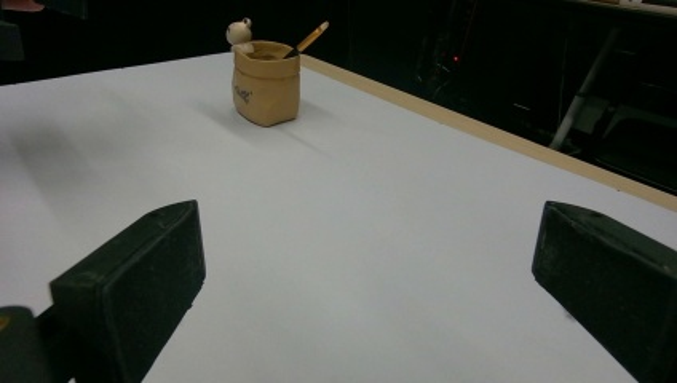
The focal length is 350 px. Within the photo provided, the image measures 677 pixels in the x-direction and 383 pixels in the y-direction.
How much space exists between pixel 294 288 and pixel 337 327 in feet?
0.127

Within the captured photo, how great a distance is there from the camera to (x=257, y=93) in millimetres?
376

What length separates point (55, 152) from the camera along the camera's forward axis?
0.326 metres

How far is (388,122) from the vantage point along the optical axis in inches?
17.19

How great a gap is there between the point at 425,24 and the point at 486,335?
5.533 feet

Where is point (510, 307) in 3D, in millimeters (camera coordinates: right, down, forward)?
(112, 75, 224)

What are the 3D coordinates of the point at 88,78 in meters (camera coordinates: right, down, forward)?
(-0.341, -0.153, 0.471)

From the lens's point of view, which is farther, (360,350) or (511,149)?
(511,149)

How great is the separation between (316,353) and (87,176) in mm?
257

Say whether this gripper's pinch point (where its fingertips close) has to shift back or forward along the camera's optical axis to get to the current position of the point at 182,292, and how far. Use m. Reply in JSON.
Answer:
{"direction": "back", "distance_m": 0.034}

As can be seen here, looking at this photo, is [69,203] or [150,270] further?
[69,203]

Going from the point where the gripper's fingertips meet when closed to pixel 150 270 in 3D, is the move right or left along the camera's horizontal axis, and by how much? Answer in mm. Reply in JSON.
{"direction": "left", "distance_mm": 45}

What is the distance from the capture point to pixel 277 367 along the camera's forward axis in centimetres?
18.2

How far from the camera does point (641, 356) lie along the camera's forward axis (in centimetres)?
6.4

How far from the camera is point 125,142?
0.349 metres

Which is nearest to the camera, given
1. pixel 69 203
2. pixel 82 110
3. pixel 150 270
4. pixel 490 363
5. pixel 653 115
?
pixel 150 270

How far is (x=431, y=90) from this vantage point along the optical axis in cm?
191.4

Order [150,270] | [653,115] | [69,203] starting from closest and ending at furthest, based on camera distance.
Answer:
[150,270], [69,203], [653,115]

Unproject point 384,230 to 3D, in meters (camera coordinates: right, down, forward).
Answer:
(0.036, 0.031, 0.274)

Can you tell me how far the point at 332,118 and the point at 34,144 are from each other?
30.8 cm

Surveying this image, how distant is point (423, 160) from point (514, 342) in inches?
8.06

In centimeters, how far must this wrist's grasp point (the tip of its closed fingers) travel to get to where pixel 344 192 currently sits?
19.8

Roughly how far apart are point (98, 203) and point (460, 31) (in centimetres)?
195.9

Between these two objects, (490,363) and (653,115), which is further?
(653,115)

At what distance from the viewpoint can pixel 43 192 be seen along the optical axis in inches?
11.00

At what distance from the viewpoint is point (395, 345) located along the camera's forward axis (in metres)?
0.197

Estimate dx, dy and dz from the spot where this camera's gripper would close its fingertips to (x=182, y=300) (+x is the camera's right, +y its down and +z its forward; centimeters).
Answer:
(-4.4, 1.9, -3.3)
